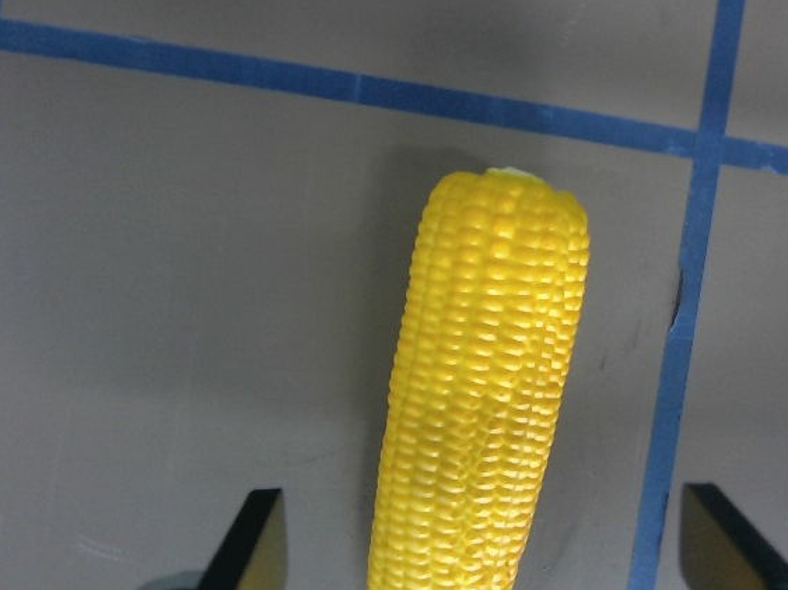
**Aligning with the corn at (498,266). Lateral correction? Vertical correction? A rough figure will do. Tell me briefly.**
That's 1 cm right and 6 cm up.

**From where this photo was taken, how far away is the corn? A rough figure will do. Tell me briefly.**
Approximately 17 cm.

